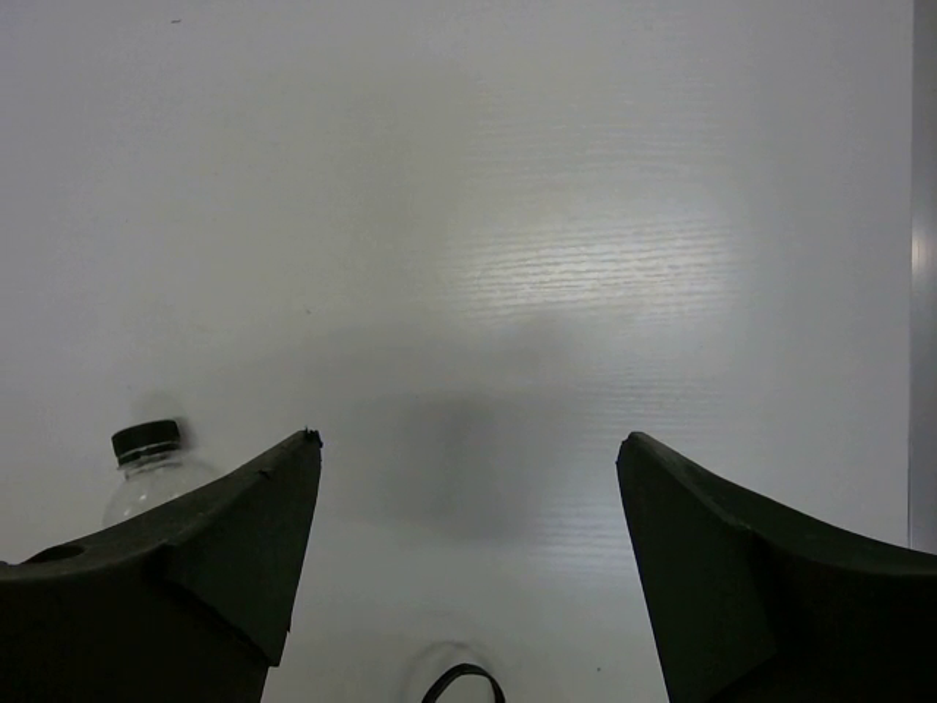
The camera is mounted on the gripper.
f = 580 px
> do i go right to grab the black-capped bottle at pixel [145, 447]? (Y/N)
N
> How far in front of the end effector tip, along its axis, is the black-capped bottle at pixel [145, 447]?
79 mm
